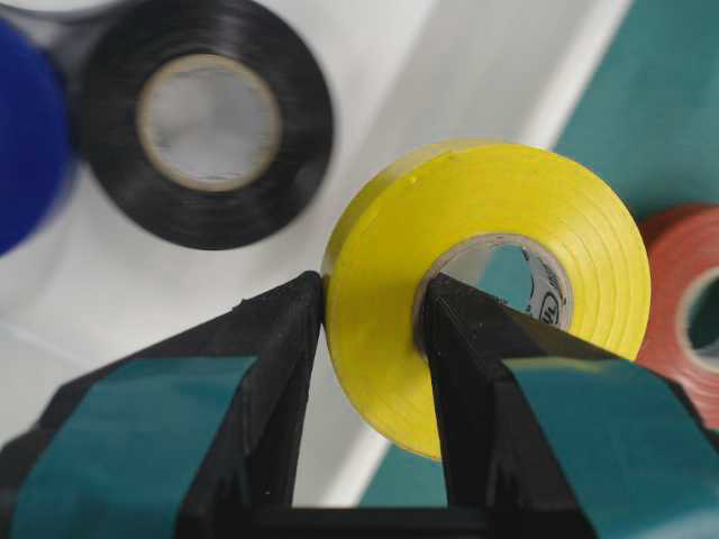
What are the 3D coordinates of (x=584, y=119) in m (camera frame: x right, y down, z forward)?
(0.077, -0.047, 0.232)

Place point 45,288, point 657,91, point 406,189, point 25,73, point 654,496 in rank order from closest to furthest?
point 654,496, point 406,189, point 25,73, point 45,288, point 657,91

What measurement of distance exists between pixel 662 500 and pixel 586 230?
8.5 centimetres

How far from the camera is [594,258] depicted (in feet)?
0.46

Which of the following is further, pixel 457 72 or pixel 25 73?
pixel 457 72

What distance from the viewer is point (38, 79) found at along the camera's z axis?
0.19m

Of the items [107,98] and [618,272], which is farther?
[107,98]

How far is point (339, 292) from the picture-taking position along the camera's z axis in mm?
138

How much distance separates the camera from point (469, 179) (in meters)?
0.14

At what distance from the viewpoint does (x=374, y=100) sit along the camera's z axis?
0.22m

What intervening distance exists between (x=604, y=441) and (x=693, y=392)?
7.48 inches

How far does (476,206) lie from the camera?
0.14m

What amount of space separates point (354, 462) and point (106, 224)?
101mm

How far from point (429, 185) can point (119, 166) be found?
0.318ft

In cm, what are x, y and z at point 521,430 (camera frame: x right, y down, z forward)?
(1.8, 1.7, 7.4)

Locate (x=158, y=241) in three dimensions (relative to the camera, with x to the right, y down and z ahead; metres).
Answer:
(-0.057, -0.007, 0.217)

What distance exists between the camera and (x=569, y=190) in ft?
0.45

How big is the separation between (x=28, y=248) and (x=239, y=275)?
6.2cm

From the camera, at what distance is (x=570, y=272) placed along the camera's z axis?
14.2cm

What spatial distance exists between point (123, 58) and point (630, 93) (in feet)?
0.52

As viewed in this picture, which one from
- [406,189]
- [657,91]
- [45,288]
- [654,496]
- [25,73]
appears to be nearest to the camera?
[654,496]

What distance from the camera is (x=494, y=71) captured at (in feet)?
0.68

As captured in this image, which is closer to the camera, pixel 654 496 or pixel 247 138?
pixel 654 496
